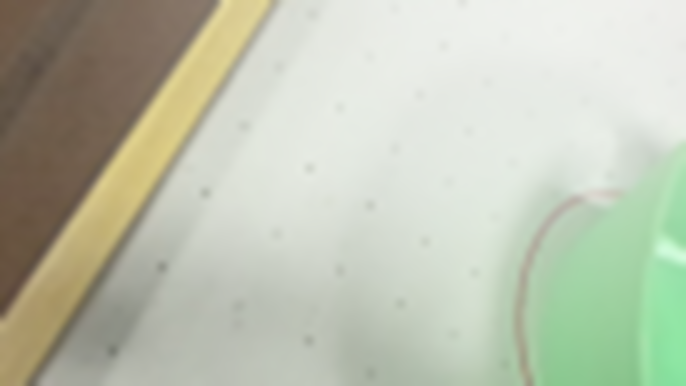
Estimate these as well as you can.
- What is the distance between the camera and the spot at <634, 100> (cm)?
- 26.2 centimeters
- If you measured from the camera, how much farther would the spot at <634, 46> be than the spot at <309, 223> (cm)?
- 8.7 centimeters
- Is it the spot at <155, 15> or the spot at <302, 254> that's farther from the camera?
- The spot at <155, 15>
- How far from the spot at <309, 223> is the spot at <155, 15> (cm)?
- 89.2 centimeters
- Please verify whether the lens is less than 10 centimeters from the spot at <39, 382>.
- No
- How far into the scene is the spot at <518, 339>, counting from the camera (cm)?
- 21.0 centimeters
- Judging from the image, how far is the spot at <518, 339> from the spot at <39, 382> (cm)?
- 15.7 centimeters
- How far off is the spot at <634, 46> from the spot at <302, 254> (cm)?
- 20.5 centimeters
